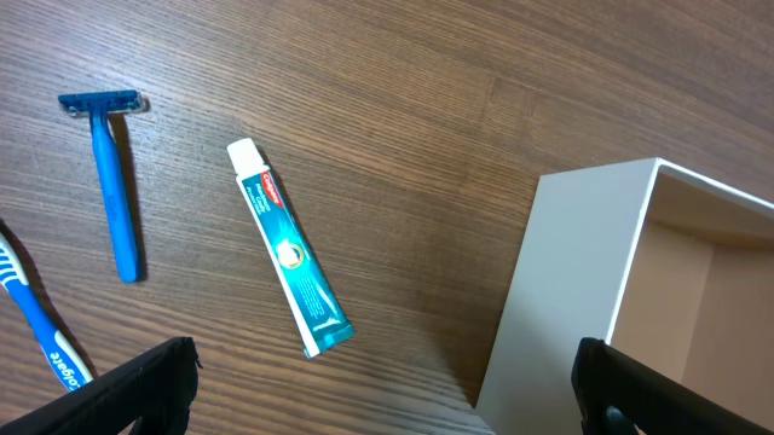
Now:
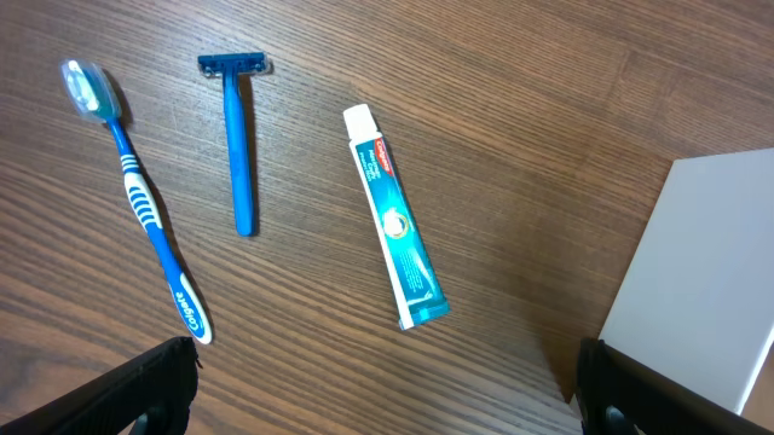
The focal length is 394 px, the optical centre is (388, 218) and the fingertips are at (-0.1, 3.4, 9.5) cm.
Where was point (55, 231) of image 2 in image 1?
out of view
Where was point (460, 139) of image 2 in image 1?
[348, 166]
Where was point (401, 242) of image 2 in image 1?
[298, 271]
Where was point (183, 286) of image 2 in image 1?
[58, 345]
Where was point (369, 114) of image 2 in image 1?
[254, 147]
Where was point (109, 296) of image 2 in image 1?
out of view
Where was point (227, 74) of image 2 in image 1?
[95, 113]
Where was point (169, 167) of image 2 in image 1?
[34, 216]
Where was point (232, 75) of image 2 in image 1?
[101, 114]
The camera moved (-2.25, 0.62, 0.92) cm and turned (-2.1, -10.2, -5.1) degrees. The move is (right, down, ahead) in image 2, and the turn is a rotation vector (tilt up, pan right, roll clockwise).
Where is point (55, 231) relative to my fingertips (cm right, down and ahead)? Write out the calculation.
In image 1: out of view, so can't triangulate
Depth ≈ 24.8 cm
Right of the camera ≈ -21.3 cm
Down from the camera ≈ 0.8 cm
From the fingertips = (right, down, depth) − fingertips = (-21.3, 0.8, 24.8) − (-0.1, 3.4, 9.5) = (-21.2, -2.6, 15.3) cm
Between the fingers? no
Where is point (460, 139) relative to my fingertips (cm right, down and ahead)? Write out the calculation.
In image 1: (348, 166)
Lens distortion: small
With the camera's turn undone = (348, 166) rotated by (2.1, 10.2, 5.1) degrees = (424, 151)
Shift in x = 424 − 460 = -36 px
Pixels from centre = 424 − 388 = 36 px
Depth = (focal length × move right − pixels from centre × move ahead) ÷ shift = (394 × (-2.25) − 36 × 0.92) ÷ (-36) = (-886.5 − 33.12) ÷ (-36) = -919.62 ÷ (-36) = 25.5 cm
Right of the camera = (x − centre x) × depth ÷ focal length = (460 − 388) × 25.5 ÷ 394 = 4.7 cm
Down from the camera = (y − centre y) × depth ÷ focal length = (139 − 218) × 25.5 ÷ 394 = -5.1 cm
From the fingertips = (right, down, depth) − fingertips = (4.7, -5.1, 25.5) − (-0.1, 3.4, 9.5) = (4.8, -8.5, 16.0) cm
Between the fingers? no
